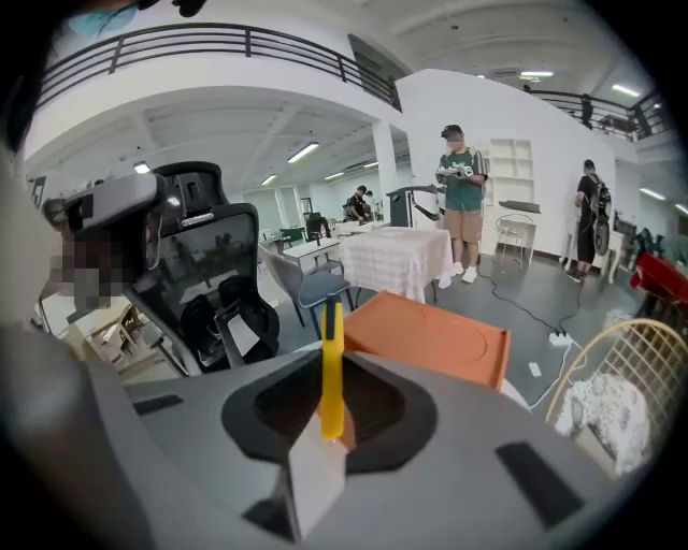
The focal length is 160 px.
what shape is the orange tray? Rectangular
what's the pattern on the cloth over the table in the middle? It has a pale checked or striped pattern.
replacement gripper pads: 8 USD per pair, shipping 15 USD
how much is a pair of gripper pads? 8 USD
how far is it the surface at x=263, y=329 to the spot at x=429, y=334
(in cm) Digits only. 69.3
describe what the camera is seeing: A fisheye view of a large white indoor workspace with a yellow tool near the gripper, an orange tray, office chairs, tables and a few people in the background.
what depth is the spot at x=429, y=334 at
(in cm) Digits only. 22.6
